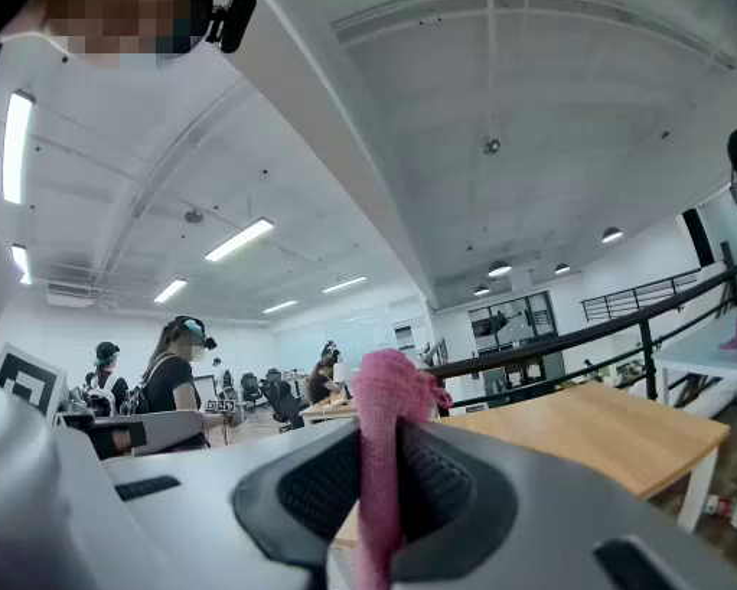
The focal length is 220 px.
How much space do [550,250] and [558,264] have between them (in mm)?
501

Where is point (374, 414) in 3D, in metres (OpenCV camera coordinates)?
(0.002, 0.056, 0.093)

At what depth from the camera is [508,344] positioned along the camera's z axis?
18.110 feet

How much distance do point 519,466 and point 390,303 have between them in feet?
20.041

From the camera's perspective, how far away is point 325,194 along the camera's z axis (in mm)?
3337

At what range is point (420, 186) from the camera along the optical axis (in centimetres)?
311.2

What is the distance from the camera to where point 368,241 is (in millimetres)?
4959

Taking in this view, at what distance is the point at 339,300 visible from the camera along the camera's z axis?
6.600m

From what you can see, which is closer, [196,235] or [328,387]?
[328,387]

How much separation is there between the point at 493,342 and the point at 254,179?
6768mm

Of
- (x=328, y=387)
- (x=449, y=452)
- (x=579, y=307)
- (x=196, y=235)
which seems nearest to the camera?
(x=449, y=452)

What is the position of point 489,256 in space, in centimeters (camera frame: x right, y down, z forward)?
(322.9, -108.5, 532.0)

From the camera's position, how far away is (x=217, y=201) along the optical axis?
9.241ft

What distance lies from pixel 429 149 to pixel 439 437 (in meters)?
3.163

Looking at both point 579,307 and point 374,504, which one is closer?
point 374,504

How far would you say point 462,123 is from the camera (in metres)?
2.084

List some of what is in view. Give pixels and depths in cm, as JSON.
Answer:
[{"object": "pink cloth", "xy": [384, 391], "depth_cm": 9.9}]

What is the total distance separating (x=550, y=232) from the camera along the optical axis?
4486 millimetres
